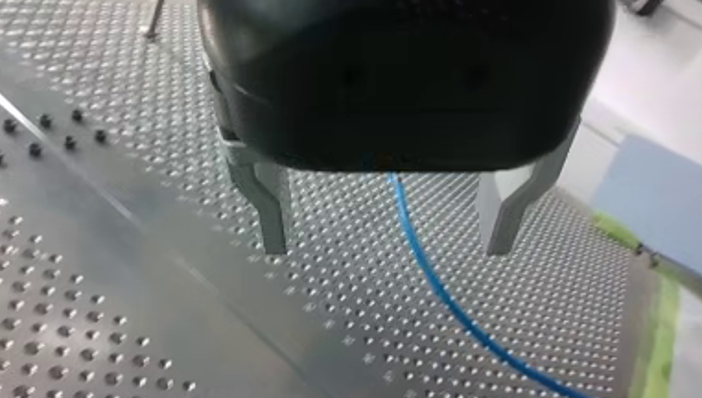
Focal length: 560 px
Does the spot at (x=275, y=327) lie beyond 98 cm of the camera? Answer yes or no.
no
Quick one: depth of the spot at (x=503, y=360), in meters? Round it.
0.49 m
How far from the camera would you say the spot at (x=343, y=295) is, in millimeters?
463 mm
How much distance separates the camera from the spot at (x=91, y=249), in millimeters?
375 mm
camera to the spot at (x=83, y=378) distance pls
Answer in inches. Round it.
12 in
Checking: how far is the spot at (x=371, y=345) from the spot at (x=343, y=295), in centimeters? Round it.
5 cm
